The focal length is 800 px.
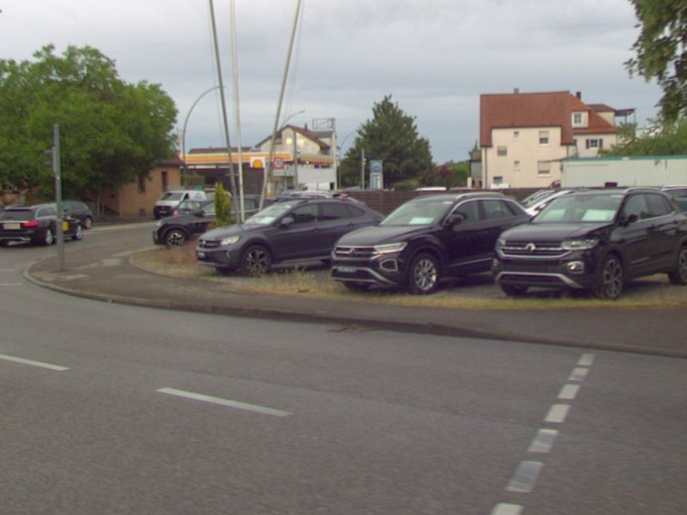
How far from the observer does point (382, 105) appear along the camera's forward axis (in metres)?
67.7

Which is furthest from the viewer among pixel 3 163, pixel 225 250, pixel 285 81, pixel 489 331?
pixel 3 163

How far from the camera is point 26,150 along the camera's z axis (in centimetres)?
4458

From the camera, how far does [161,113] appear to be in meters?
50.0

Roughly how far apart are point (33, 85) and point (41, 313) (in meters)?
38.2

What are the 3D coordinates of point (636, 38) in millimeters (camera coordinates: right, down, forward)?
(4582, -3316, 12153)

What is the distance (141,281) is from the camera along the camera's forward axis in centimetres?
1650

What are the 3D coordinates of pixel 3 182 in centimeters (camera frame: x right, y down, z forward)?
(-1813, -393, 4322)

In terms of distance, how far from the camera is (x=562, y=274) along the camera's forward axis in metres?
10.7

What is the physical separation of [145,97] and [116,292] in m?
36.2

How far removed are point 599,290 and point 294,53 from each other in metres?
12.0

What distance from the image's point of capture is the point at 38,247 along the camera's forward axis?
2818 cm

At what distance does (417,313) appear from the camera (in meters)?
10.3

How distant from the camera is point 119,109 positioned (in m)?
47.8

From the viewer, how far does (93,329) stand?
10858 millimetres

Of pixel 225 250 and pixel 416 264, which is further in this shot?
pixel 225 250

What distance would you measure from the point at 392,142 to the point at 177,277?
50.4 metres

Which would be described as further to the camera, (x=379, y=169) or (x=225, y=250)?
(x=379, y=169)

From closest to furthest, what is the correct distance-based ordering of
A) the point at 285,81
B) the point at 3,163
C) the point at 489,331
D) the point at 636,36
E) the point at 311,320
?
the point at 489,331 < the point at 311,320 < the point at 636,36 < the point at 285,81 < the point at 3,163

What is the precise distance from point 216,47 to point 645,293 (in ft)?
40.1

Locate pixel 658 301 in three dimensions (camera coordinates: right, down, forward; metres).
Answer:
(4.13, 0.56, 10.36)

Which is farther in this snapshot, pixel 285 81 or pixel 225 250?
pixel 285 81

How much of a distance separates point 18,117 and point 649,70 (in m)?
43.4
